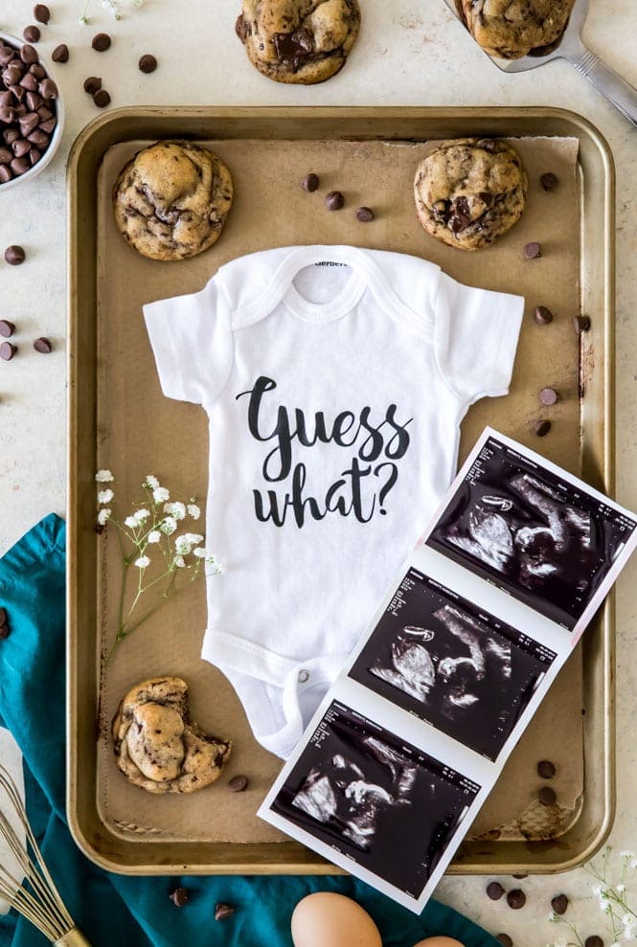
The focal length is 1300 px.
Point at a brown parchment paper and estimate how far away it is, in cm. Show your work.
Pixel: (184, 444)
Edges: (241, 842), (380, 143)
Size in pixels = sqrt((380 - 241)^2 + (842 - 143)^2) = 713 px
Actual size ≈ 42.7 cm
Distance from the camera = focal length * actual size / size in pixels = 1300 * 42.7 / 713 = 77.9 cm
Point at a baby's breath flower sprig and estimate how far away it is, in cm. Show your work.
Pixel: (150, 550)
Edges: (110, 659), (148, 475)
Size in pixels = sqrt((148 - 110)^2 + (659 - 475)^2) = 188 px
Actual size ≈ 11.2 cm
Distance from the camera = focal length * actual size / size in pixels = 1300 * 11.2 / 188 = 77.4 cm
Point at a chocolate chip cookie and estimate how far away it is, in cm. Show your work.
Pixel: (165, 740)
Edges: (128, 691), (201, 788)
Size in pixels = sqrt((201 - 128)^2 + (788 - 691)^2) = 121 px
Actual size ≈ 7.1 cm
Distance from the camera = focal length * actual size / size in pixels = 1300 * 7.1 / 121 = 76.3 cm
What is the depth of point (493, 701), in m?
0.764
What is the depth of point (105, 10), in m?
0.797
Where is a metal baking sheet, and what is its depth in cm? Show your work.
Pixel: (131, 447)
Edges: (263, 867), (344, 108)
Size in pixels = sqrt((344 - 263)^2 + (867 - 108)^2) = 763 px
Actual size ≈ 45.6 cm
Distance from the camera = focal length * actual size / size in pixels = 1300 * 45.6 / 763 = 77.7 cm
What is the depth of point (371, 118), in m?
0.762
